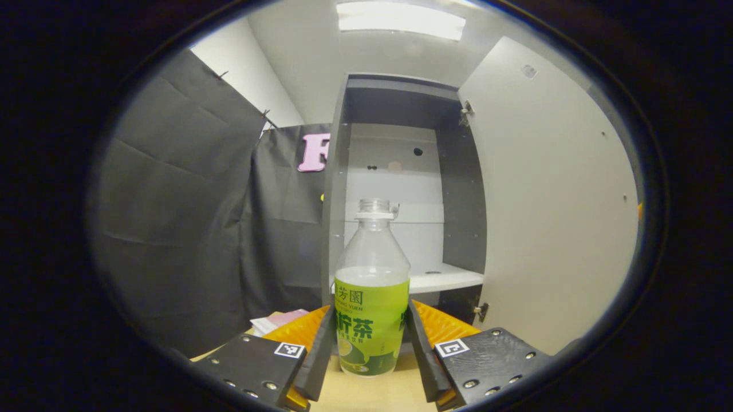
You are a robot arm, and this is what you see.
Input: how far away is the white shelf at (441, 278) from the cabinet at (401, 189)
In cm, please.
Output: 38.7 cm
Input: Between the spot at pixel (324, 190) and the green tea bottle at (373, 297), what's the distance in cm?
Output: 27.6 cm
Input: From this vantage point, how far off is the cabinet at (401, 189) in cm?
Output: 65.9 cm
